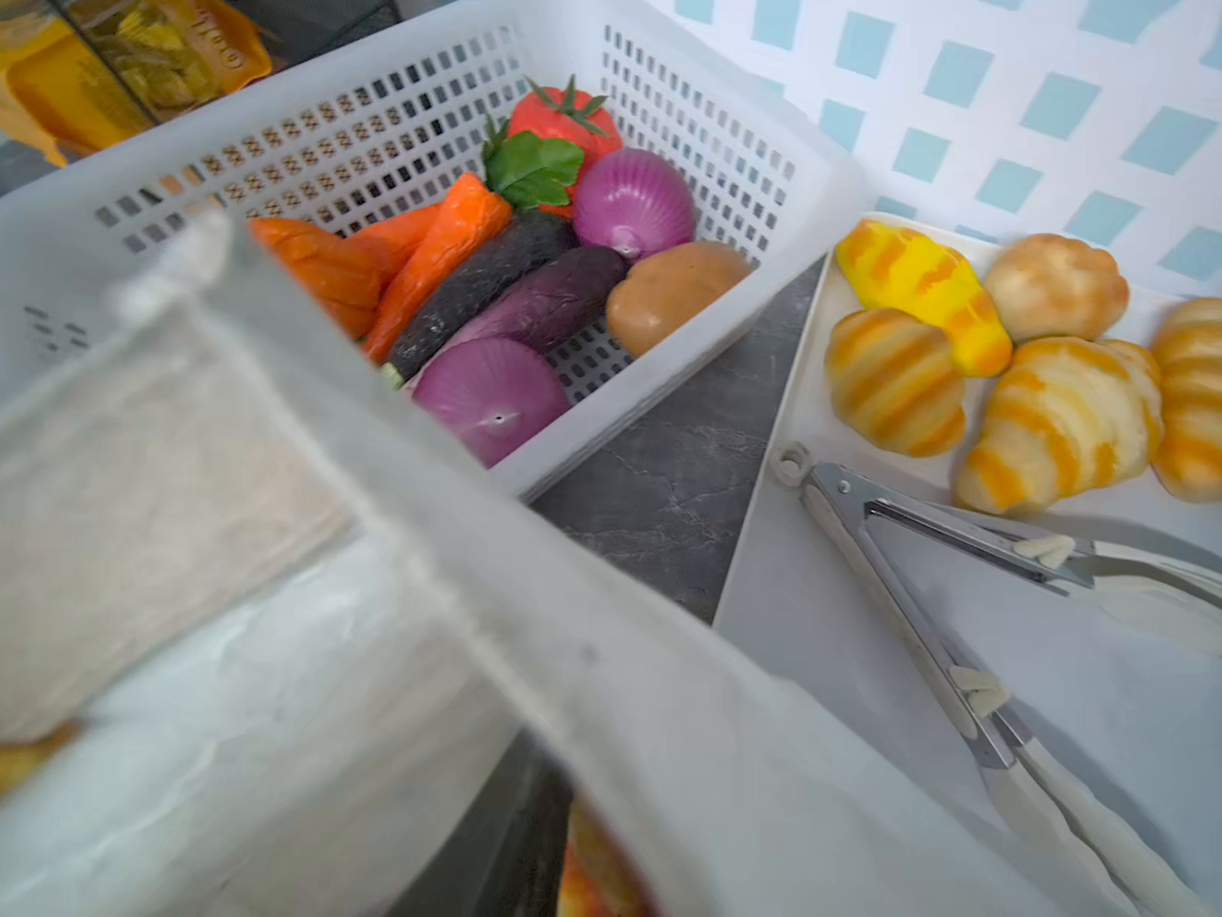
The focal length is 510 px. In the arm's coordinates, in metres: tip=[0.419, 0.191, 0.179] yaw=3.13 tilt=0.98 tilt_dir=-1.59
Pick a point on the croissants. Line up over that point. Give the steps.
Croissants: at (1063, 420)
Where the gripper would land: (662, 740)
Offset right in the picture ≈ 0.205 m
Offset up in the picture ≈ 0.133 m
Picture right, in the arm's axes = (cos(yaw), sin(yaw)) = (cos(3.13), sin(3.13)) = (-1.000, 0.012)
Picture up, in the arm's axes = (-sin(yaw), cos(yaw)) = (-0.012, -1.000)
Move = offset right × picture right + offset up × picture up = 0.205 × (-1.000, 0.012) + 0.133 × (-0.012, -1.000) = (-0.207, -0.131) m
Goal = tip + move = (0.419, 0.191) + (-0.207, -0.131) = (0.212, 0.060) m
Length of the move = √((-0.207)² + (-0.131)²) = 0.245 m
Lined up already (within 0.02 m)? 0.245 ≥ 0.02, so no
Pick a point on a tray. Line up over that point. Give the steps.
Tray: at (1103, 714)
Where the gripper would land: (662, 740)
Offset right in the picture ≈ 0.207 m
Offset up in the picture ≈ 0.008 m
Picture right, in the arm's axes = (cos(yaw), sin(yaw)) = (cos(3.13), sin(3.13)) = (-1.000, 0.012)
Picture up, in the arm's axes = (-sin(yaw), cos(yaw)) = (-0.012, -1.000)
Move = offset right × picture right + offset up × picture up = 0.207 × (-1.000, 0.012) + 0.008 × (-0.012, -1.000) = (-0.207, -0.006) m
Goal = tip + move = (0.419, 0.191) + (-0.207, -0.006) = (0.212, 0.185) m
Length of the move = √((-0.207)² + (-0.006)²) = 0.207 m
Lined up already (within 0.02 m)? 0.207 ≥ 0.02, so no
